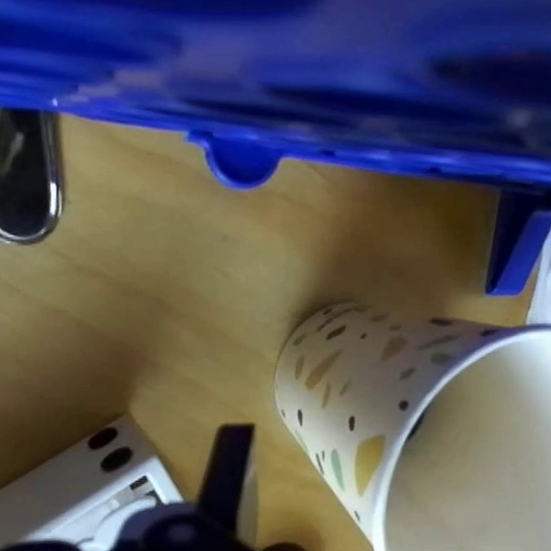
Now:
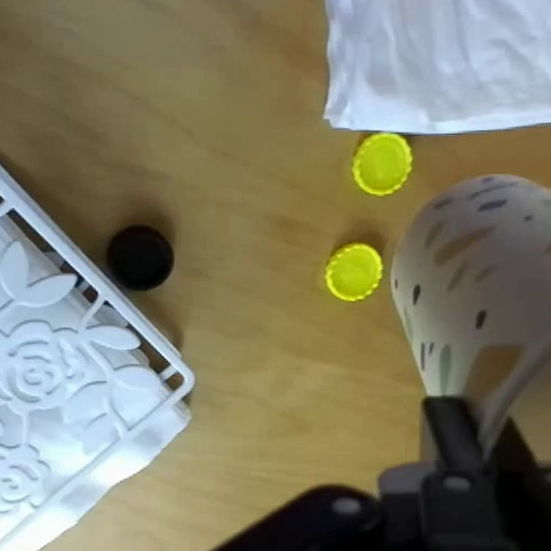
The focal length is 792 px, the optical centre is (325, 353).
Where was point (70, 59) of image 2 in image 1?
[260, 355]
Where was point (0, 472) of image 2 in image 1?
out of view
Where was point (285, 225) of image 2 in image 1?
hidden
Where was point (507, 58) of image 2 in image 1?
out of view
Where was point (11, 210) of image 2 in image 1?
hidden
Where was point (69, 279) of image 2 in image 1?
out of view
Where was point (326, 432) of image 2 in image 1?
out of view
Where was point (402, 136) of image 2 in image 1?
out of view
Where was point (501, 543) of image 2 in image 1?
on the gripper
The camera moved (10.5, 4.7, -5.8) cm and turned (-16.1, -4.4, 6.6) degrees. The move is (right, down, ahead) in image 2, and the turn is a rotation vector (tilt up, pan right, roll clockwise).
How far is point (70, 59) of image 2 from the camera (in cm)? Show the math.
In image 1: (260, 355)
Lens distortion: small
Without the rotation = (260, 355) rotated by (16.1, 4.4, -6.6) degrees = (307, 132)
Parallax in x = 307 - 70 = 237 px
Pixels from centre = 307 - 325 = -18 px
Depth = (focal length * move right - pixels from centre * move ahead) / parallax = (792 * 10.5 - (-18) * (-5.8)) / 237 = (8316 - 104.4) / 237 = 8211.6 / 237 = 34.6 cm
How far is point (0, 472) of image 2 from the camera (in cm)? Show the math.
In image 1: out of view, so can't triangulate
Depth: about 38.9 cm
